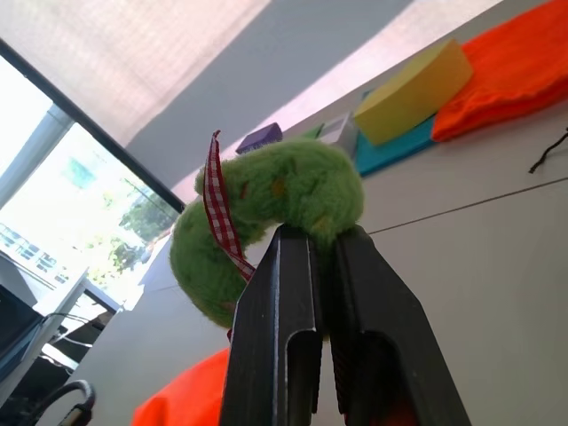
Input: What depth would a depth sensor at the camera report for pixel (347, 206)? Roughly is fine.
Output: The distance from the camera to pixel (347, 206) is 3 inches.
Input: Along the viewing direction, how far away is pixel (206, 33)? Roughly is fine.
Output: From where the picture was taken, pixel (206, 33) is about 34 inches away.
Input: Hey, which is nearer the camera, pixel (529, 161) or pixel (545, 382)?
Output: Depth-wise, of pixel (529, 161) and pixel (545, 382), the nearer is pixel (545, 382).
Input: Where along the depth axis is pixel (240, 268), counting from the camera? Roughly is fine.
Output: Pixel (240, 268) lies at roughly 4 inches from the camera.
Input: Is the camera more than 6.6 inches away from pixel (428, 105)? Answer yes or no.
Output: yes
